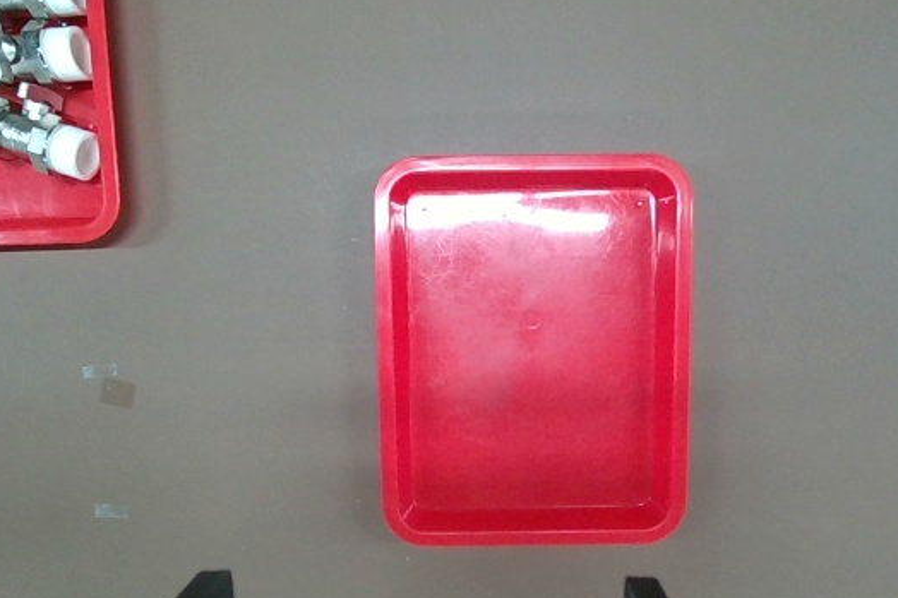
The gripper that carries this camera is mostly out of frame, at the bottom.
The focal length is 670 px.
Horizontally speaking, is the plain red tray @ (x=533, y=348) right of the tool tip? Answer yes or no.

Yes

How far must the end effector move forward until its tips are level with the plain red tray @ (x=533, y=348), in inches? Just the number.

16.8

